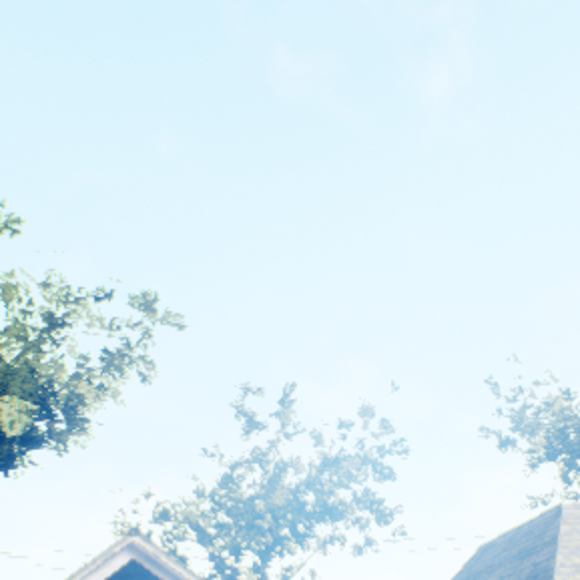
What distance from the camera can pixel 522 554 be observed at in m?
16.6

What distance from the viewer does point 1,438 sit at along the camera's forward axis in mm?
27754

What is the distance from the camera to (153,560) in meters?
9.61

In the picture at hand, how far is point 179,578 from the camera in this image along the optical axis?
31.2 feet

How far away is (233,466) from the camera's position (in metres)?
25.4

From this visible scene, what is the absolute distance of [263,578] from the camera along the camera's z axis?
1024 inches
